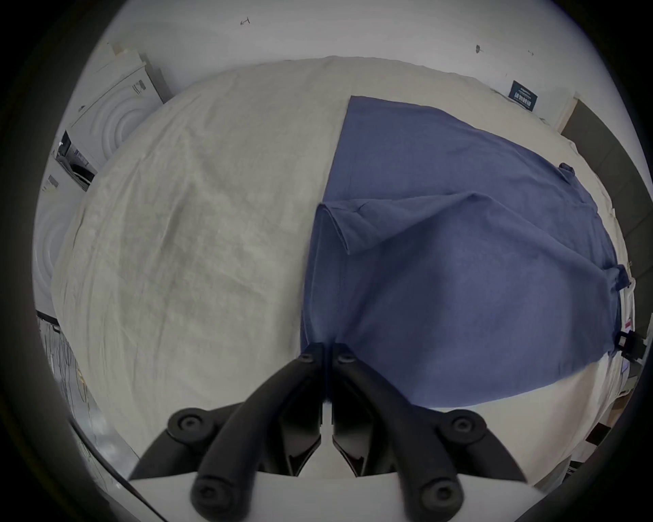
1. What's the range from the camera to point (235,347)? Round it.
0.11 metres
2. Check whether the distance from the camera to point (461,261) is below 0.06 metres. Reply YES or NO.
NO
